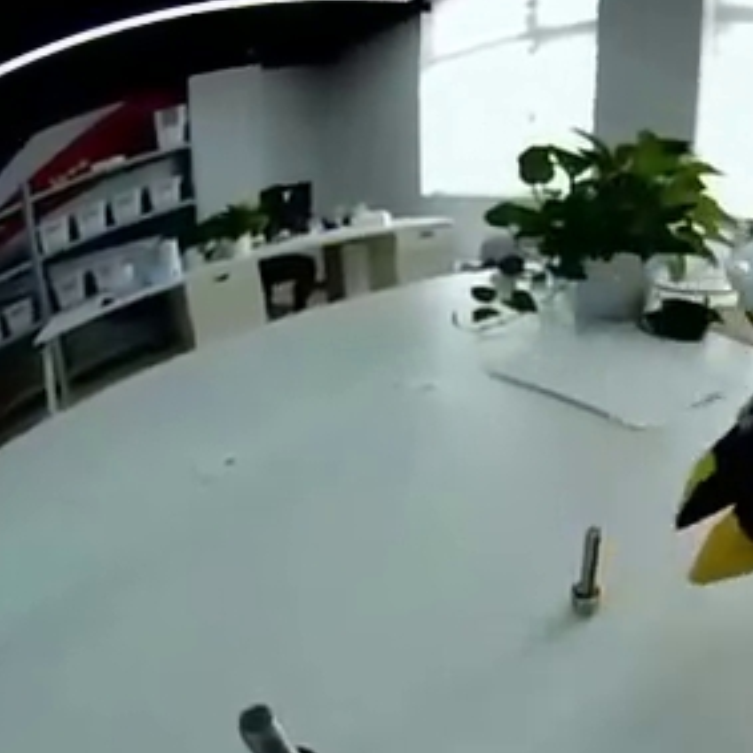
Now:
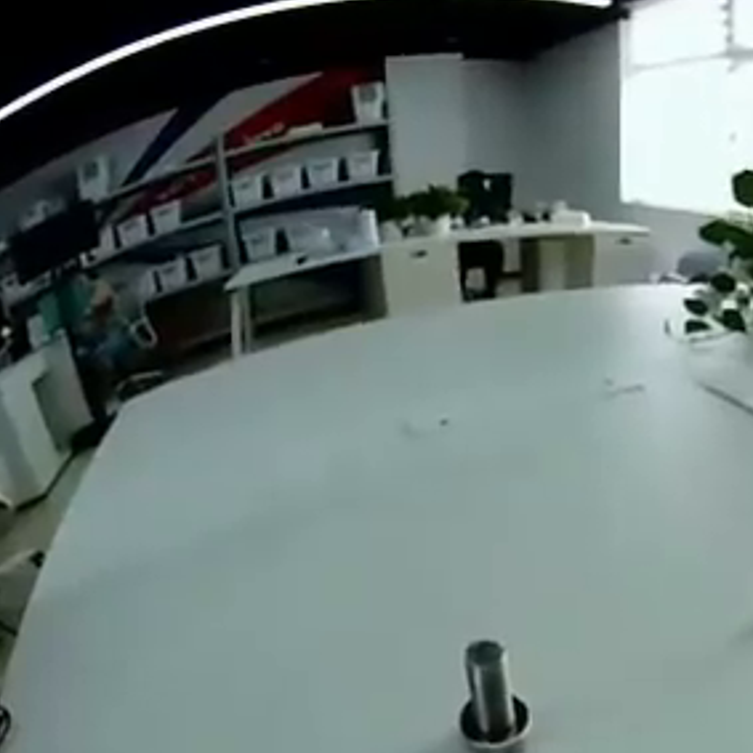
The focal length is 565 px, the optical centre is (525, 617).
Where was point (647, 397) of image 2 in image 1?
[438, 396]
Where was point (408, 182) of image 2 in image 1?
[209, 204]
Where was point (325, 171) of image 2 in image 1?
[129, 204]
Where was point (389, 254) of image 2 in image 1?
[193, 282]
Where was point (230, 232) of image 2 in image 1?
[39, 282]
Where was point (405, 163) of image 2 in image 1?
[206, 185]
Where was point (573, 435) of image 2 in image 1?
[357, 451]
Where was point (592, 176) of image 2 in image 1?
[392, 174]
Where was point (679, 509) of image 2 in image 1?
[467, 511]
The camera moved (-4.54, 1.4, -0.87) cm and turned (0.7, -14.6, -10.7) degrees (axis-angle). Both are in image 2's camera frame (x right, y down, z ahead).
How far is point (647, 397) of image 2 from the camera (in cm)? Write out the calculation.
Same point in image 1: (438, 396)
Lens distortion: too large to triangulate
Estimated depth ~ 63.7 cm
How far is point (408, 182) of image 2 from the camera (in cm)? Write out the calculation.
Same point in image 1: (209, 204)
Lens distortion: too large to triangulate
Estimated depth ~ 414.4 cm
